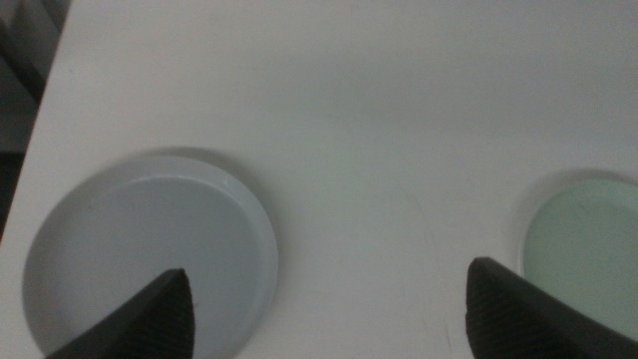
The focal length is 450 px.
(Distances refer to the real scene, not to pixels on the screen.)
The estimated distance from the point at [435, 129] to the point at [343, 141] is 0.092 metres.
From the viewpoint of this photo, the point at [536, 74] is 0.478 metres away.
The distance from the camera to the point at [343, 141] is 0.423 metres.
